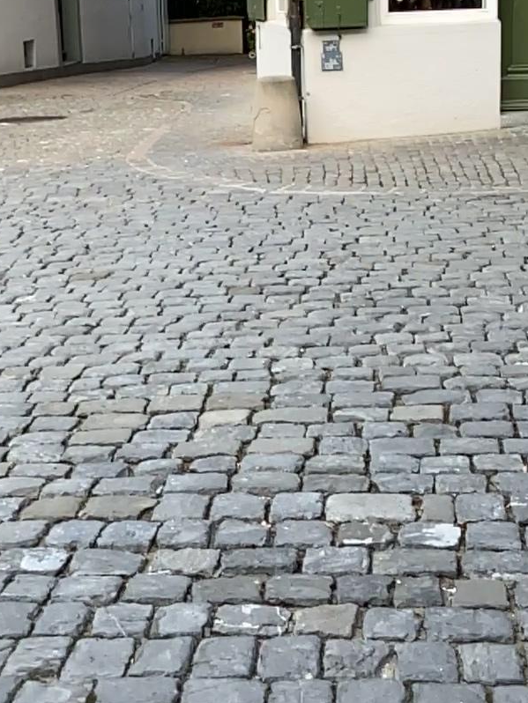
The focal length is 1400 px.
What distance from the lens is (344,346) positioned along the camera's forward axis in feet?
15.1

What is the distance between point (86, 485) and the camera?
3.58m

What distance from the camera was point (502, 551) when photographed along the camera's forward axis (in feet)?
10.2

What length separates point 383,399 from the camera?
13.4ft

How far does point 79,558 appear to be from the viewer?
3170 millimetres

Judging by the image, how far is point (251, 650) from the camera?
2.73m

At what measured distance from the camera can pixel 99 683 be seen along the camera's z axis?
8.64 ft

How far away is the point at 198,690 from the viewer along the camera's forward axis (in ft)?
8.51
